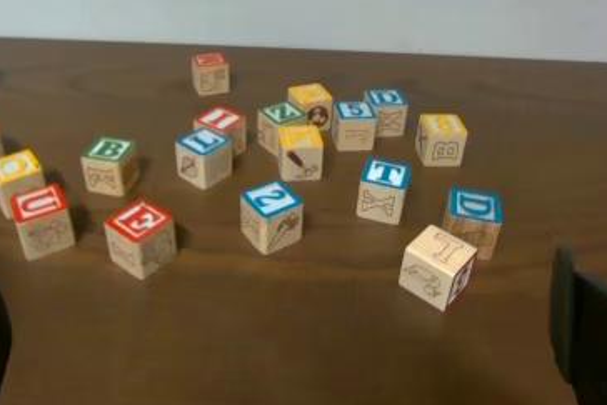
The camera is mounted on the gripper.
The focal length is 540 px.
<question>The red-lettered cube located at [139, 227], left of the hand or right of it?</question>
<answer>Left</answer>
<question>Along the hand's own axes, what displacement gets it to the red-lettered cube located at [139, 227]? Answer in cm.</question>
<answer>7.9 centimeters left, 10.9 centimeters down and 19.1 centimeters forward</answer>
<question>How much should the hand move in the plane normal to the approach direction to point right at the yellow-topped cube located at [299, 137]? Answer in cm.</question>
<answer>1.7 centimeters right and 9.8 centimeters down</answer>
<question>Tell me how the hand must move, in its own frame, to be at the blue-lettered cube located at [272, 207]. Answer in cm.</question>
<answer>0.2 centimeters left, 10.7 centimeters down and 21.0 centimeters forward</answer>
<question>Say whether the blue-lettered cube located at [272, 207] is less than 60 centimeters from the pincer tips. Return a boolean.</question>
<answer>True</answer>
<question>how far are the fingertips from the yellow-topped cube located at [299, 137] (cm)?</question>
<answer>30.6 centimeters</answer>
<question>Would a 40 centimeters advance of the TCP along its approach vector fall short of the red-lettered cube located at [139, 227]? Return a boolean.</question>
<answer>False</answer>
